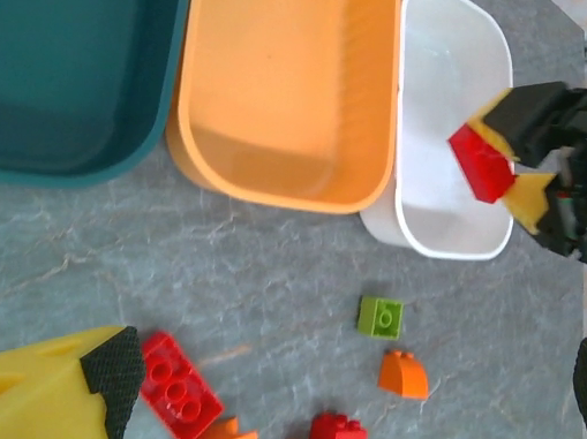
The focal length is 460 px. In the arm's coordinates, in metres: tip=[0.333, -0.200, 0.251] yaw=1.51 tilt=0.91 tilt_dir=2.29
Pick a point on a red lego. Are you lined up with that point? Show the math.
Red lego: at (180, 398)
Spot straight below the gripper: (97, 281)
Gap right in the picture ≈ 0.044 m
Gap up in the picture ≈ -0.071 m
Picture right, in the arm's axes = (cos(yaw), sin(yaw)) = (cos(1.51), sin(1.51)) = (0.061, 0.998)
Picture up, in the arm's axes = (-sin(yaw), cos(yaw)) = (-0.998, 0.061)
Move = gap right · picture right + gap up · picture up = 0.044 · (0.061, 0.998) + (-0.071) · (-0.998, 0.061) = (0.074, 0.040) m
Target = tip + move = (0.333, -0.200) + (0.074, 0.040) = (0.407, -0.160) m
Distance to move = √(0.074² + 0.040²) = 0.084 m
Lined up (within 0.02 m)? 0.084 ≥ 0.02, so no
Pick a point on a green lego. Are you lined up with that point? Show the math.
Green lego: at (379, 315)
Spot straight below the gripper: (97, 281)
Gap right in the picture ≈ 0.210 m
Gap up in the picture ≈ -0.039 m
Picture right, in the arm's axes = (cos(yaw), sin(yaw)) = (cos(1.51), sin(1.51)) = (0.061, 0.998)
Picture up, in the arm's axes = (-sin(yaw), cos(yaw)) = (-0.998, 0.061)
Move = gap right · picture right + gap up · picture up = 0.210 · (0.061, 0.998) + (-0.039) · (-0.998, 0.061) = (0.052, 0.207) m
Target = tip + move = (0.333, -0.200) + (0.052, 0.207) = (0.385, 0.007) m
Distance to move = √(0.052² + 0.207²) = 0.213 m
Lined up (within 0.02 m)? 0.213 ≥ 0.02, so no
